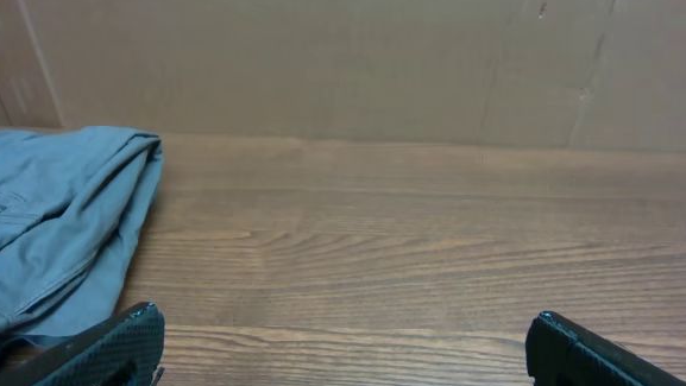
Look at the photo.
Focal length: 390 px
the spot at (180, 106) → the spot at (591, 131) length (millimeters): 657
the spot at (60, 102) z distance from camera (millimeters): 600
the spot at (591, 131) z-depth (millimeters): 614
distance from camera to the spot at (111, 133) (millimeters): 404
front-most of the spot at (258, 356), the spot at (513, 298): spot at (258, 356)
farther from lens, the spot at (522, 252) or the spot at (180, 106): spot at (180, 106)
